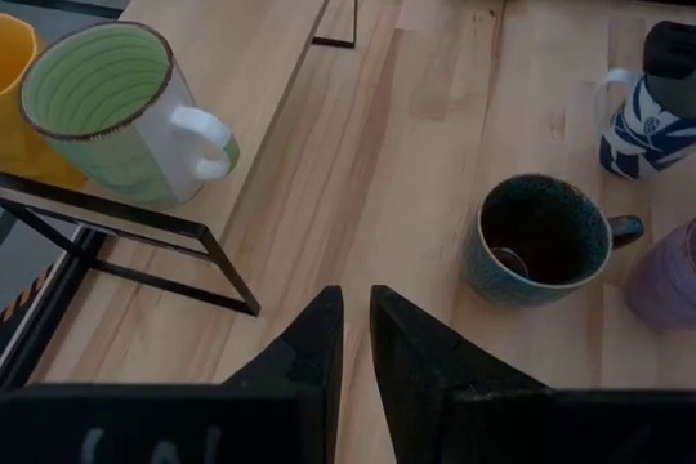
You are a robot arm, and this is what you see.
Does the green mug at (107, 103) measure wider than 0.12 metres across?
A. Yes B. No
B.
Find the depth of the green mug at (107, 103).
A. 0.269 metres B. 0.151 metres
A.
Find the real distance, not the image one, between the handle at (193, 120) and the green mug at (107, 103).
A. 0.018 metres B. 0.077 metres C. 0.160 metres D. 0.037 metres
B.
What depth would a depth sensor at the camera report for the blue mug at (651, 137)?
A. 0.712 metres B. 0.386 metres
B.
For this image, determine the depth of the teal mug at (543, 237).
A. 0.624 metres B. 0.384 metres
B.
